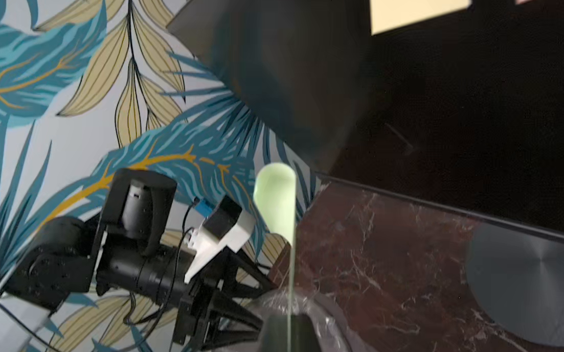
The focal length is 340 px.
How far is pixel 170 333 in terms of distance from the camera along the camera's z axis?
2.767ft

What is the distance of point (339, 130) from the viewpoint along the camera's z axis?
422 millimetres

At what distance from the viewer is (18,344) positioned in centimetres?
38.2

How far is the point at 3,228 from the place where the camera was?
0.66 meters

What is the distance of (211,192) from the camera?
855 millimetres

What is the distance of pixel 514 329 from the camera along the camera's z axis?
460 mm

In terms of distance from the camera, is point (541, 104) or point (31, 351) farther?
point (31, 351)

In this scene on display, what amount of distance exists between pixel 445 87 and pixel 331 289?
1.796 feet

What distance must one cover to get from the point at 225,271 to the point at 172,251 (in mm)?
67

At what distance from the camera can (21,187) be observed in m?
0.66

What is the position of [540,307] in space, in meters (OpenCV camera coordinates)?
(0.327, 0.153, 0.450)

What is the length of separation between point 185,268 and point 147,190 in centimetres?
9.3

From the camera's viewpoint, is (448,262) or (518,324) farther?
(448,262)

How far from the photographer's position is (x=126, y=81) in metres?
0.73

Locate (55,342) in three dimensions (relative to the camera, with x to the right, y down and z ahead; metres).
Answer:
(-0.447, 0.301, 0.725)

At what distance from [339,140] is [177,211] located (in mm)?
500

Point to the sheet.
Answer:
(276, 199)
